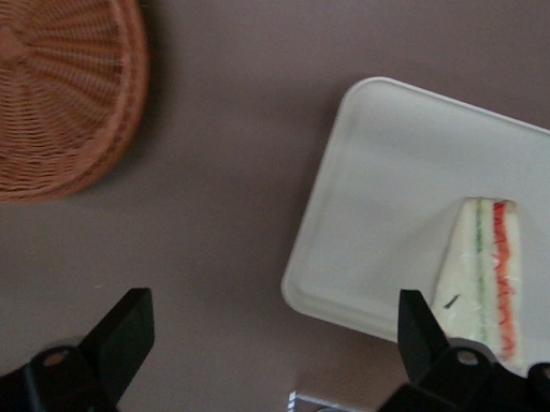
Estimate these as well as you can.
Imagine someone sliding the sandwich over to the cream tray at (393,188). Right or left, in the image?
left
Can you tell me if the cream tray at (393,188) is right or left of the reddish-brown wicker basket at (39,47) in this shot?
right
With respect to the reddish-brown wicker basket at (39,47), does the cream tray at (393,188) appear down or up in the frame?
down
